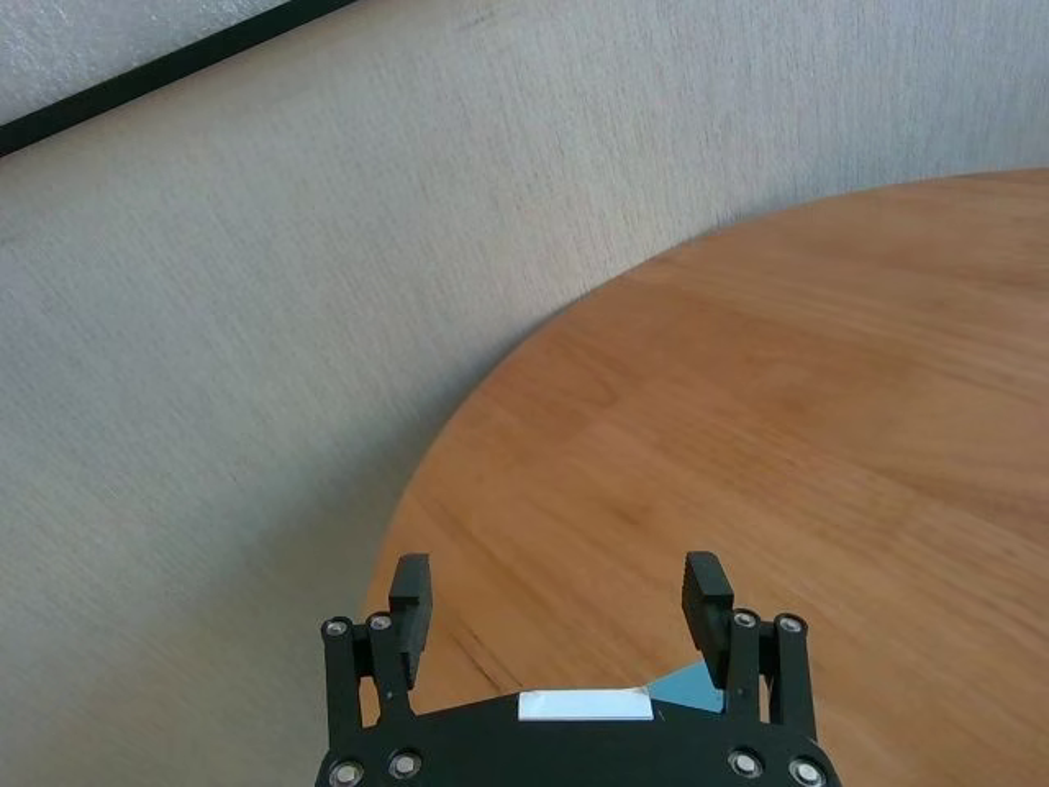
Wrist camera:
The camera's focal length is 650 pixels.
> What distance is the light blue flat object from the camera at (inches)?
approx. 8.5 inches
